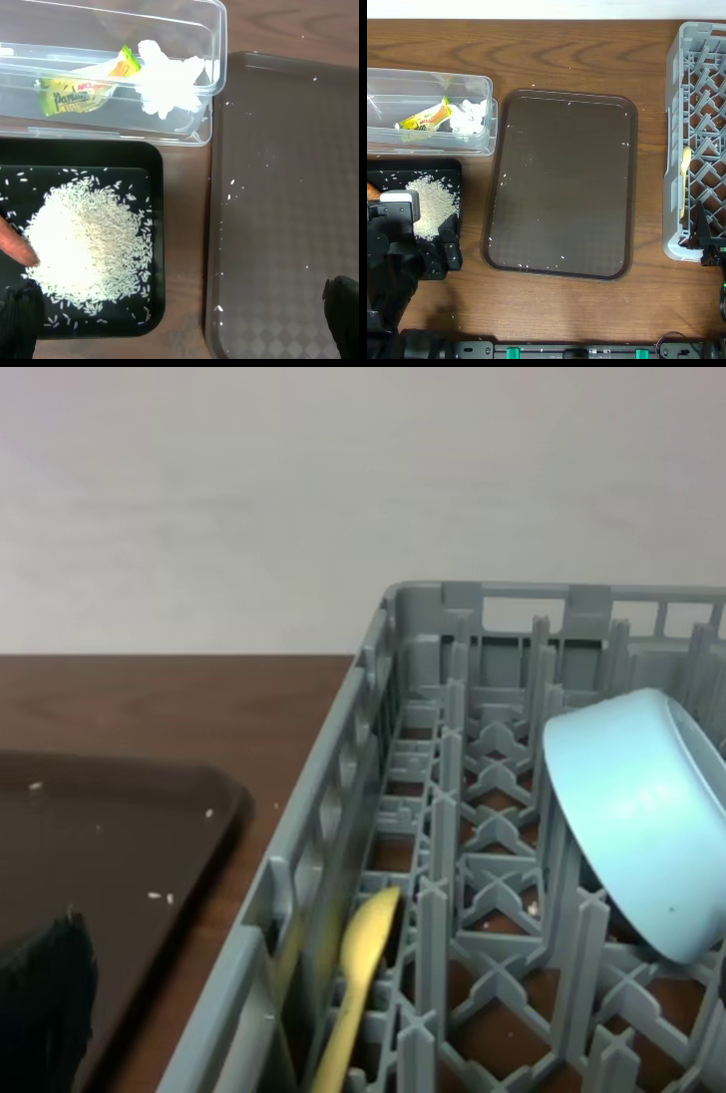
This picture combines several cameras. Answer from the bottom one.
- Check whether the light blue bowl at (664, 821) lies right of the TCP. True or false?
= true
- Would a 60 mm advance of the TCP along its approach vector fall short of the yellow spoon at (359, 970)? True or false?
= true
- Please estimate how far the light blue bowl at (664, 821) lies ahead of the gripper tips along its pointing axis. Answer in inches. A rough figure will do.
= 5
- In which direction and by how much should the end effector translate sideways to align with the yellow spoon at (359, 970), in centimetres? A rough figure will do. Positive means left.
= 2
